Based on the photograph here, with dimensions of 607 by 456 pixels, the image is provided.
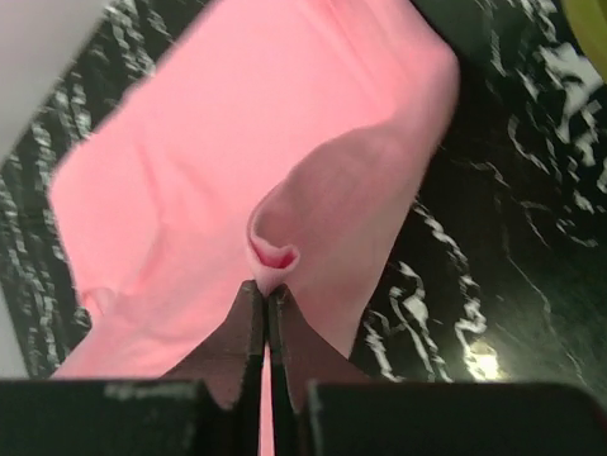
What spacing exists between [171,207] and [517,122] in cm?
33.3

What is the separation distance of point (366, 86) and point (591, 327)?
0.716 ft

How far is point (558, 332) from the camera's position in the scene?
0.328m

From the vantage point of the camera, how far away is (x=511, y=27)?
1.074 ft

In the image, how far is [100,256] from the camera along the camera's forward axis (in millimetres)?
592

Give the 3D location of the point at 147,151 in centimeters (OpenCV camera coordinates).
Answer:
(-16.8, -8.3, 52.6)

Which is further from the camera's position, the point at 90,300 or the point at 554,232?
the point at 90,300

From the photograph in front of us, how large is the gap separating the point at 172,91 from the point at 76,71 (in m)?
0.205

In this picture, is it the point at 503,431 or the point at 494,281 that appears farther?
the point at 494,281

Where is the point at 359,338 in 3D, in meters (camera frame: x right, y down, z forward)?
(0.046, 0.092, 0.414)

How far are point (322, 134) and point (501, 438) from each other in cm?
37.5

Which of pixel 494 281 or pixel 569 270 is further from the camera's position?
pixel 494 281

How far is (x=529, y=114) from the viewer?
326 mm

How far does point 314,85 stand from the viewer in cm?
39.7

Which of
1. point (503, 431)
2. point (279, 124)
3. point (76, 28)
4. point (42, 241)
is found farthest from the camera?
point (42, 241)

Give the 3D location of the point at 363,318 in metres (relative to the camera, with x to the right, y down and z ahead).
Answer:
(0.048, 0.074, 0.409)

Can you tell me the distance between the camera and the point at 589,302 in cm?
31.6

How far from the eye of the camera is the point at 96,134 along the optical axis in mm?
576

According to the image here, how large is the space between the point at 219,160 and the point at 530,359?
1.000 ft

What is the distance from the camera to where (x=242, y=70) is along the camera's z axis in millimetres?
441

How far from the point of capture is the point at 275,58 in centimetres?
41.8

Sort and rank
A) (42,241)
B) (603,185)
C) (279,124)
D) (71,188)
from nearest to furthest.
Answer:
(603,185) < (279,124) < (71,188) < (42,241)

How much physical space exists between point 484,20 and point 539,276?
0.173 metres
